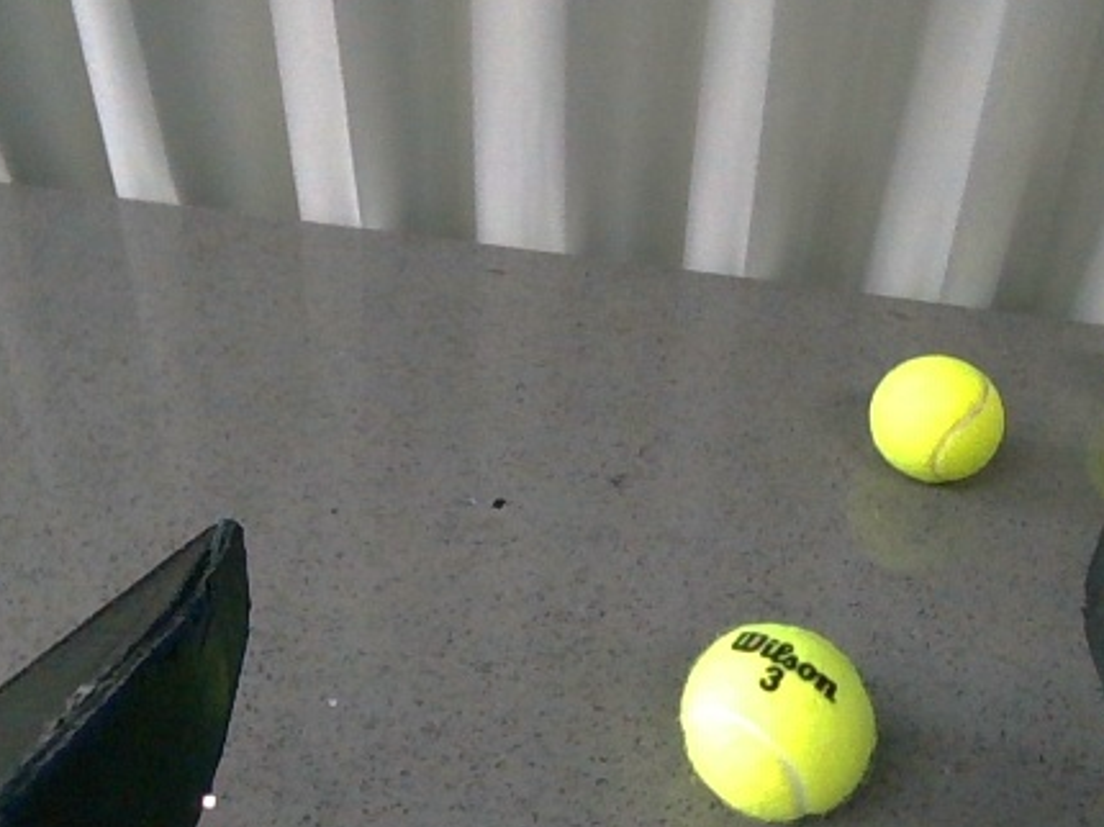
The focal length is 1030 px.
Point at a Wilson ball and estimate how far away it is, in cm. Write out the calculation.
Position in the image: (779, 720)
Endpoints: (779, 625), (779, 820)
Span in the image = 820 − 625 = 195 px
Real span ≈ 6.7 cm
Depth = focal length × real span ÷ span in the image = 1030 × 6.7 ÷ 195 = 35.4 cm
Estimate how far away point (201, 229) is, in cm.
78.4
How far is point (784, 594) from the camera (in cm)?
47.3
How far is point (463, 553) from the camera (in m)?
0.49
